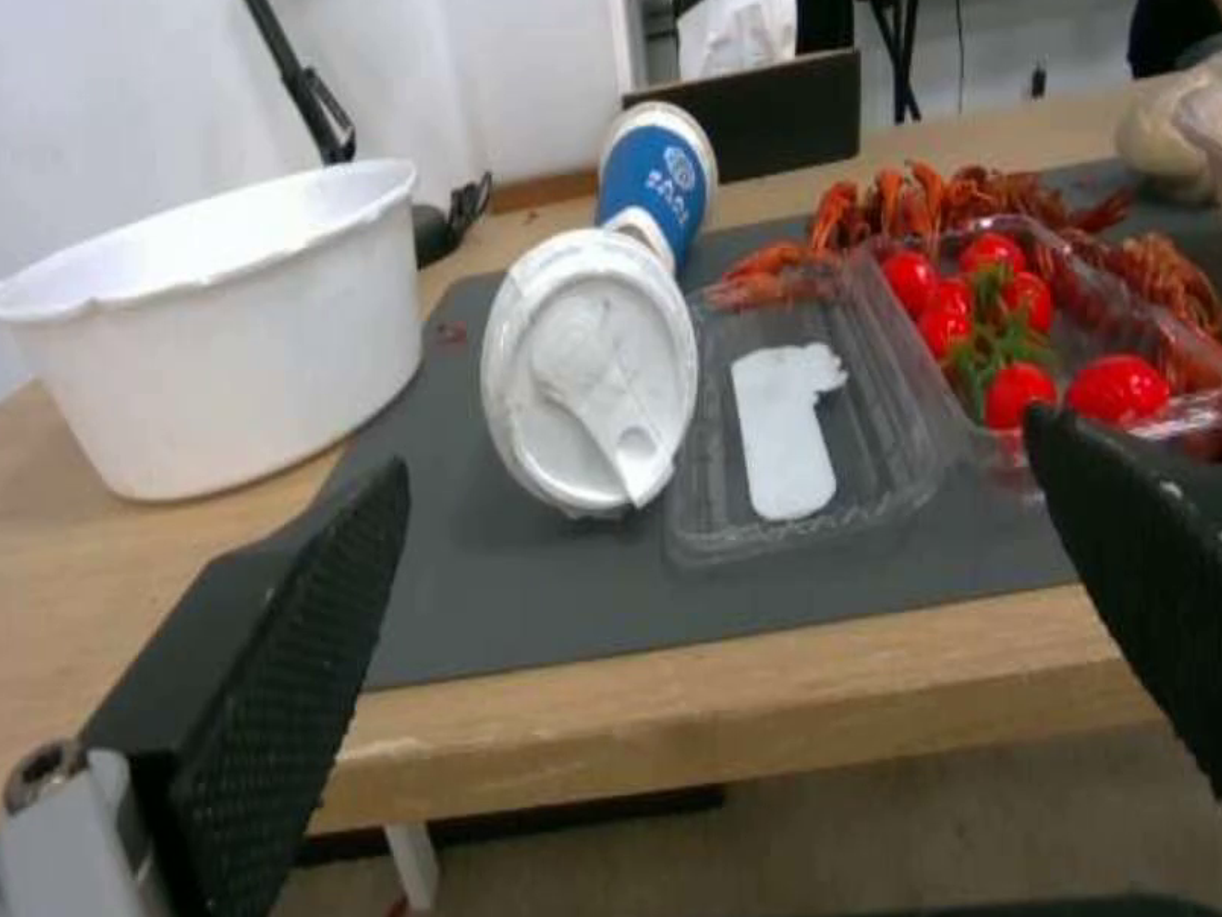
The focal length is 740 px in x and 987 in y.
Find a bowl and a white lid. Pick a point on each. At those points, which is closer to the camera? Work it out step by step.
Bowl: pixel (225, 333), depth ~ 35.9 cm
White lid: pixel (590, 361), depth ~ 28.7 cm
Comparison: 28.7 < 35.9
Answer: white lid
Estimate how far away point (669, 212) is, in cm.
48.5
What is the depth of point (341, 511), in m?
0.100
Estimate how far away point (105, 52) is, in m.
0.788
